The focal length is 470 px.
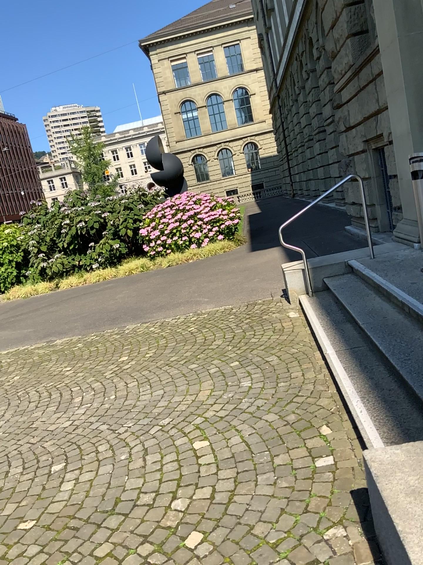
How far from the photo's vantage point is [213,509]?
232cm

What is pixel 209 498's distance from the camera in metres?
2.41

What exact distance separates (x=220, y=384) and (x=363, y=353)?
1.16 meters

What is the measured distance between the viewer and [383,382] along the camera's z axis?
3.04 meters

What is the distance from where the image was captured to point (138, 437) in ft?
10.6

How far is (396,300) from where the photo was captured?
4000 mm

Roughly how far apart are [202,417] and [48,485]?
3.56 feet

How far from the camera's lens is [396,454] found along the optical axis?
1.76 metres

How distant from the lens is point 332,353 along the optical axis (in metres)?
3.81

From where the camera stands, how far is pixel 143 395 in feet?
12.9

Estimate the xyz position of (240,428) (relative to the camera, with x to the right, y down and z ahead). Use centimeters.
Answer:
(19, 99, 308)

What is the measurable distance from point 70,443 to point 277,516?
172cm

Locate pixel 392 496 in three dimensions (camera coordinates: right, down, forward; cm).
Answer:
(60, 72, 154)

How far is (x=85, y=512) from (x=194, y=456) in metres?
0.68

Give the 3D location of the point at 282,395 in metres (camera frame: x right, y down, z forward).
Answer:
(0.52, 0.86, 3.42)

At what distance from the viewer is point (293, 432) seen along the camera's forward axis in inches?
113
